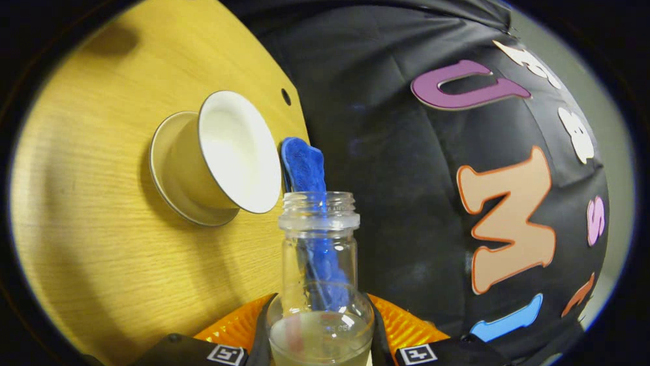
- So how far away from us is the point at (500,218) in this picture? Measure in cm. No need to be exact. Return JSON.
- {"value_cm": 42}
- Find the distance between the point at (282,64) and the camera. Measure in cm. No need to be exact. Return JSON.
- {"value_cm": 58}
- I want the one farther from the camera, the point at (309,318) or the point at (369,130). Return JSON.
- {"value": "point at (369,130)"}
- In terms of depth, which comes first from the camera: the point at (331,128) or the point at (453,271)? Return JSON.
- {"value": "point at (453,271)"}
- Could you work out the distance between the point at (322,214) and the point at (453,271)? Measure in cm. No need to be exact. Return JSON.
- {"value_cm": 55}
